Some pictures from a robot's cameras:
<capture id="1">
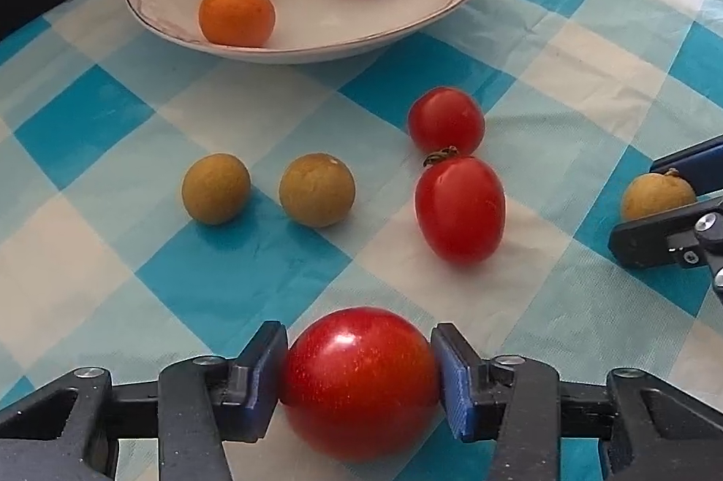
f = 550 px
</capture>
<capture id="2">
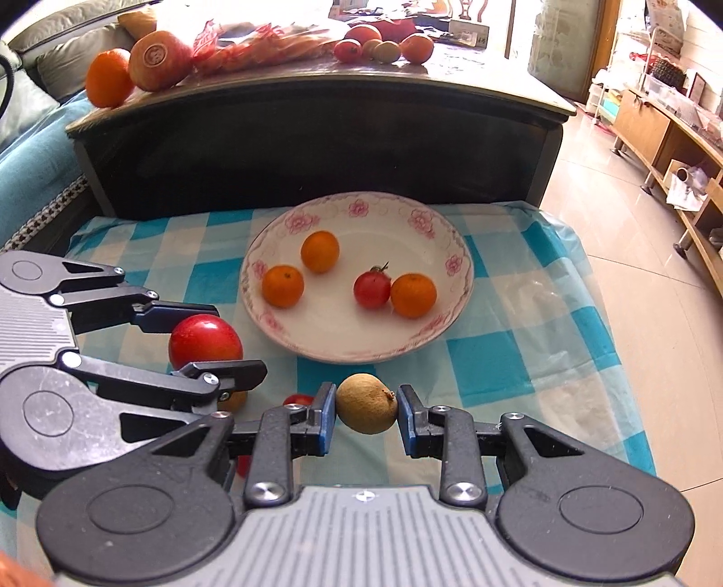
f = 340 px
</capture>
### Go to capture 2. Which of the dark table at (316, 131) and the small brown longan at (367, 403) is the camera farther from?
dark table

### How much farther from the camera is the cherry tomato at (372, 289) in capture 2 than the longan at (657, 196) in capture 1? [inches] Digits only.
3.1

